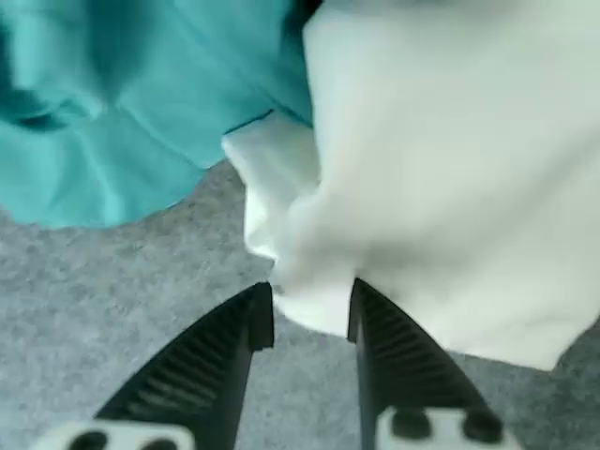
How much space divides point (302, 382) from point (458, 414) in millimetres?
138

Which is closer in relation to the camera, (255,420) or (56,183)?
(56,183)

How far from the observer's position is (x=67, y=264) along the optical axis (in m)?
0.180

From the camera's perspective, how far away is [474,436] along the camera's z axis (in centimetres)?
7.0

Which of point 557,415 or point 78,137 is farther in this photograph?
point 557,415

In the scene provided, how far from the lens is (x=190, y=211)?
174mm

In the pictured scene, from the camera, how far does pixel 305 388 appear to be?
206mm

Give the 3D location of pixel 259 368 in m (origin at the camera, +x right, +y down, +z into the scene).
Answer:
(-0.015, 0.068, 0.198)

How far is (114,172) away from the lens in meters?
0.151

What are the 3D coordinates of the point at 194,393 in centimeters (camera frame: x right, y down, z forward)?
(-2.0, 3.5, 8.9)

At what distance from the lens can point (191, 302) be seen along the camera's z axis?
0.189 m

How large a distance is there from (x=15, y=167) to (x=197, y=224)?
0.065 metres

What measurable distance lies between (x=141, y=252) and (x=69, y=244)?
0.029 m

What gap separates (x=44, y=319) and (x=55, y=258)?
0.110 ft

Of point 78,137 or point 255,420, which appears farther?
point 255,420

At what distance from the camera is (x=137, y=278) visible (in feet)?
0.600

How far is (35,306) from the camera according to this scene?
190 millimetres

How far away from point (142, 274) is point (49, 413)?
0.342 ft

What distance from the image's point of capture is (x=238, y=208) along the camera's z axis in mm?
173

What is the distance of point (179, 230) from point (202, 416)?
10.3 cm

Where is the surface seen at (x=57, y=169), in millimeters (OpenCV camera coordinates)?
(-80, -18, 147)
